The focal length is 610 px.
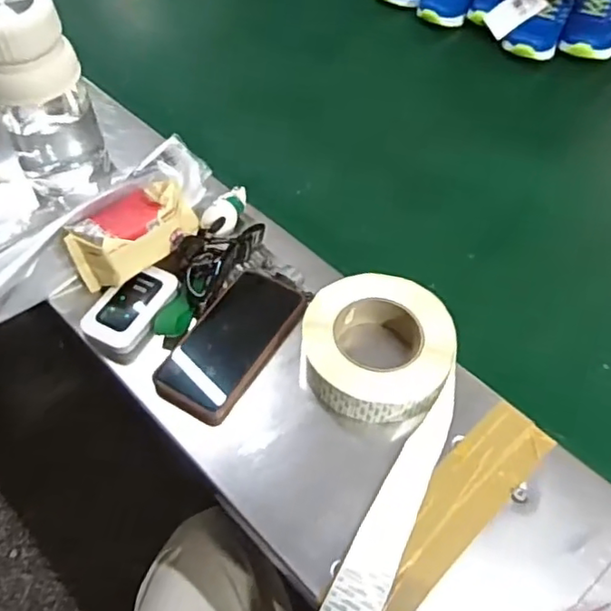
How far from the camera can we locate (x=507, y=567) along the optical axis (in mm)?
477

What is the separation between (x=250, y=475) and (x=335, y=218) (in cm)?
34.4

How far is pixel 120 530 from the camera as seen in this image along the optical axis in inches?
45.17

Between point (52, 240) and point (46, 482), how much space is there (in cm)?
79.8

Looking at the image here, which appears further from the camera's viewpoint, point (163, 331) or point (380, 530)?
point (163, 331)

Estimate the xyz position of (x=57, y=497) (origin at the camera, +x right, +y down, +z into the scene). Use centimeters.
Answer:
(-49.2, 38.0, 120.1)

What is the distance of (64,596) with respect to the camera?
1.107 m

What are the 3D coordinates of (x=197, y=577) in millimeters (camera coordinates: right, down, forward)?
(-115, 288, 645)

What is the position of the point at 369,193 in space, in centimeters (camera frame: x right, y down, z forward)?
(7.8, -13.7, 75.0)

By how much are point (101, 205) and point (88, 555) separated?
0.796 m

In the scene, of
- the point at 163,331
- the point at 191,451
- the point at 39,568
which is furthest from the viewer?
the point at 39,568

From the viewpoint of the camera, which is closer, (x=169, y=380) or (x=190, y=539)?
(x=169, y=380)

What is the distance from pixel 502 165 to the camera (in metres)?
0.729

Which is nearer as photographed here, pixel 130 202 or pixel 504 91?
pixel 130 202

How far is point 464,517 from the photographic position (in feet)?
1.645

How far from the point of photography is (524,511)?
50.3cm

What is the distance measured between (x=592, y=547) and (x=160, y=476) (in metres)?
0.863

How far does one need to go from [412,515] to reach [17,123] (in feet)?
1.899

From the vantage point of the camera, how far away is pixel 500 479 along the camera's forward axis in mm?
519

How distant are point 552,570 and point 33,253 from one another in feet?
1.742

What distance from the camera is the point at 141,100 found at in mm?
823

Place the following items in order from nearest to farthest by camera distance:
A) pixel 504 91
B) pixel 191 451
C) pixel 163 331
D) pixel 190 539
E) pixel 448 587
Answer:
pixel 448 587 < pixel 191 451 < pixel 163 331 < pixel 190 539 < pixel 504 91

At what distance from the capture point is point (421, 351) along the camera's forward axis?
1.791 feet
